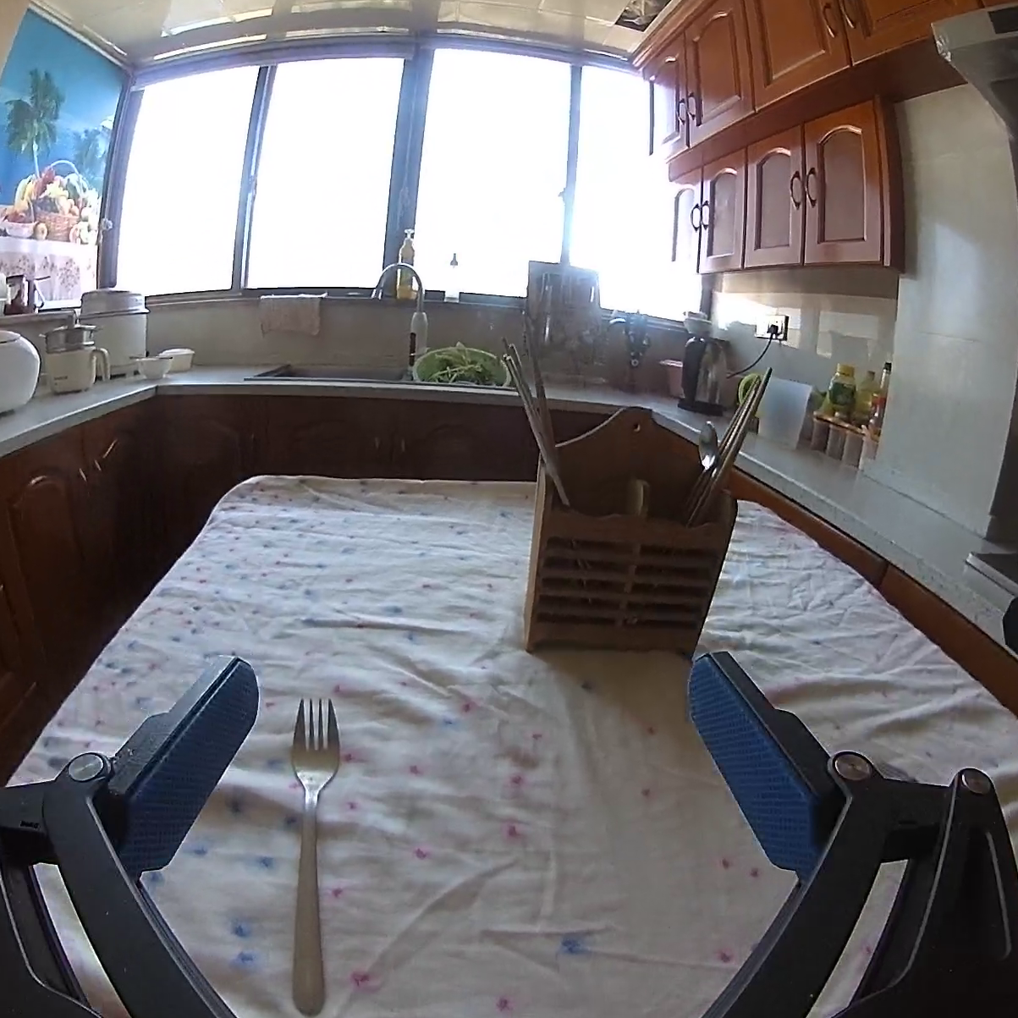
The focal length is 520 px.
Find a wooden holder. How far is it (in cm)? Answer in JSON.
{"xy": [609, 579], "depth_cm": 37.0}
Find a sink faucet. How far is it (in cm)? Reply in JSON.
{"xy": [420, 319], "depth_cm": 168.1}
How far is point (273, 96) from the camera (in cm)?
160.8
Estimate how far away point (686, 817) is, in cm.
23.8
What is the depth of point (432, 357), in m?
1.631
